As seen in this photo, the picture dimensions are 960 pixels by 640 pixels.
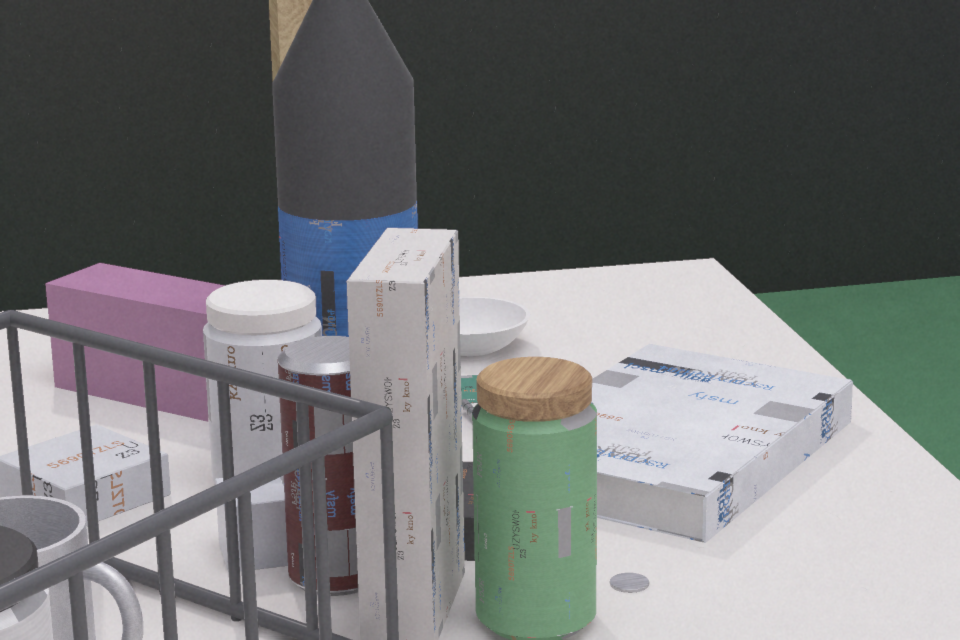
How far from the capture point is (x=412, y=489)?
1.005m

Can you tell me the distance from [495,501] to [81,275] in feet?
1.639

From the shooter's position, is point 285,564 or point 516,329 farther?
point 516,329

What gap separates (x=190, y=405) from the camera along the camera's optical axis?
135.1cm

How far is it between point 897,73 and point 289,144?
2.943 metres

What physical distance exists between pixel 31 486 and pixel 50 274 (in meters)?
2.646

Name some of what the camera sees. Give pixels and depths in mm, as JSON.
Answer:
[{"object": "box", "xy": [425, 426], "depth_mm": 993}]

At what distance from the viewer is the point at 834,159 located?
4.025 m

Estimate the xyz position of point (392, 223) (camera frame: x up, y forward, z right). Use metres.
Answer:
(0.060, 1.252, -0.054)

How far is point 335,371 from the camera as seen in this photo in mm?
1052

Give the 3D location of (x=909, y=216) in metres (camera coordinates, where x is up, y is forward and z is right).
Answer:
(0.211, 4.102, 0.874)

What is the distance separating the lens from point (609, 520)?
1184 mm

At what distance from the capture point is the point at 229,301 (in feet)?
3.929

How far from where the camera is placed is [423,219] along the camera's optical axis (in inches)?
152.26

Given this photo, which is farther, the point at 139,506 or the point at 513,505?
the point at 139,506

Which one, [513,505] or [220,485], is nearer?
[220,485]

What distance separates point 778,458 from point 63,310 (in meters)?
0.504

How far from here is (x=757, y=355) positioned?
1456 millimetres
